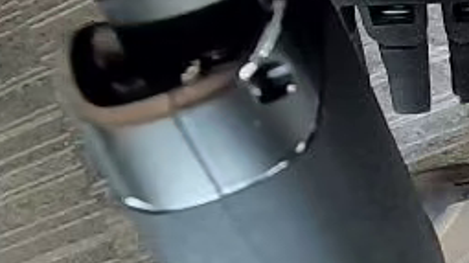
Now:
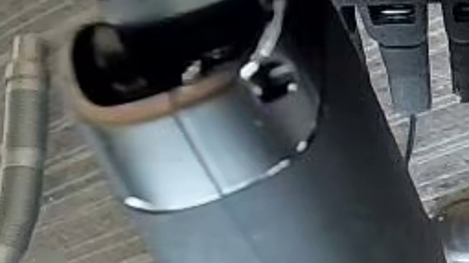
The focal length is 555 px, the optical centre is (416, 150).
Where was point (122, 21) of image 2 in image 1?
on the gripper
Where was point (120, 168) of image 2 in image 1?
on the gripper
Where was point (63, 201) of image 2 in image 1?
out of view
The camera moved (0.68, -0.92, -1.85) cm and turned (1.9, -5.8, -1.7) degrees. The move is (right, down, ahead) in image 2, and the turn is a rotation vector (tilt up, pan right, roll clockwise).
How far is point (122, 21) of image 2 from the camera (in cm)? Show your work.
Match in image 1: it moves with the camera, so can't triangulate
Estimated depth: about 6.2 cm
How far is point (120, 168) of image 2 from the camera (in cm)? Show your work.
Match in image 1: it moves with the camera, so can't triangulate
Estimated depth: about 6.2 cm
